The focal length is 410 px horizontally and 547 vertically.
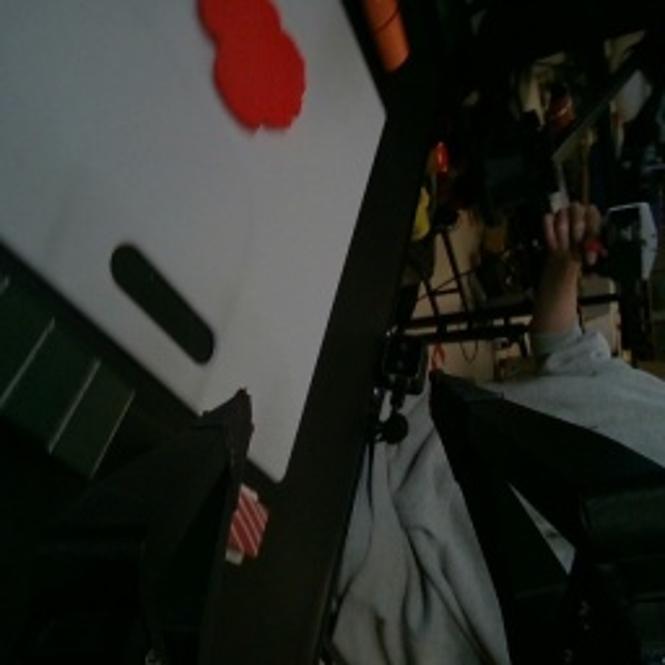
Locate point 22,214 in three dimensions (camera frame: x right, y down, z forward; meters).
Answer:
(-0.153, -0.045, 0.198)

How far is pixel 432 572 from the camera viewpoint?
1.884ft

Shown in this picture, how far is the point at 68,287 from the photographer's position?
8.37 inches

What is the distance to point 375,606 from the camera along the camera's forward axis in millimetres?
556

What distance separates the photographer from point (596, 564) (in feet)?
0.234

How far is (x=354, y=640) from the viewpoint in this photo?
550mm

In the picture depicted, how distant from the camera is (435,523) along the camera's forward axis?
593mm

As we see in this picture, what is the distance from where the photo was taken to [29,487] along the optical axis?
19.6 cm

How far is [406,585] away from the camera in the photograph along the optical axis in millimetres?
577

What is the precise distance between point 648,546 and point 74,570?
100mm

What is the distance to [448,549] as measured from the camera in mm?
584

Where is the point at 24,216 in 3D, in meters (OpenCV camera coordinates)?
(-0.153, -0.044, 0.199)

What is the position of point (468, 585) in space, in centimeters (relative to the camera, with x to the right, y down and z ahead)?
(18.8, 26.2, 56.4)
